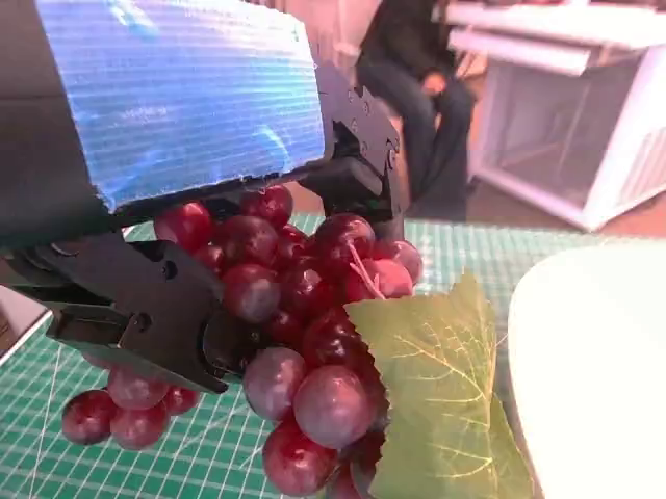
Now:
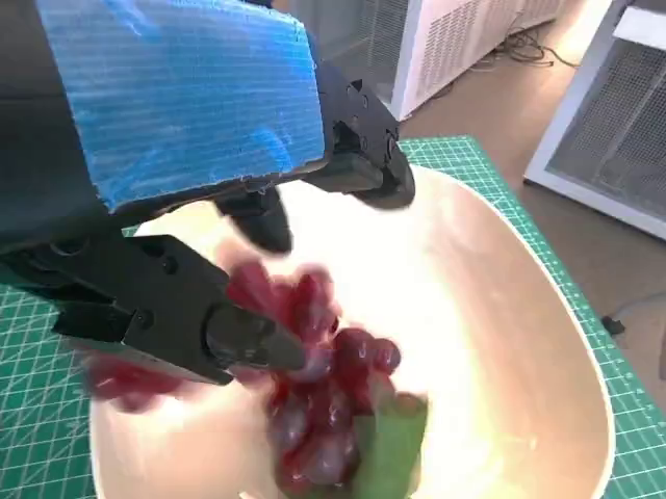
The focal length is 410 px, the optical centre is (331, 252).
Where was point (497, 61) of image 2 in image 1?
out of view
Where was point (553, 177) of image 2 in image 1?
out of view
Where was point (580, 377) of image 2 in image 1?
out of view
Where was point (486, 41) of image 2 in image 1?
out of view
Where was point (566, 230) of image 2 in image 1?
out of view
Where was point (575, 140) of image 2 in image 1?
out of view
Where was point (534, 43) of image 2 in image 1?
out of view
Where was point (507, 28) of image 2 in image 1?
out of view
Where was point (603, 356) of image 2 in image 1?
out of view
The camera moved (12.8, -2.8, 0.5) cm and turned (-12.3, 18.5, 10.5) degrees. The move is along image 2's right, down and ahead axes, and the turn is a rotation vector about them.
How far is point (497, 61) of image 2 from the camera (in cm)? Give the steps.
In image 1: out of view, so can't triangulate
Depth ≈ 237.8 cm
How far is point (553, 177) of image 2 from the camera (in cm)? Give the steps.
In image 1: out of view, so can't triangulate
Depth ≈ 152.8 cm
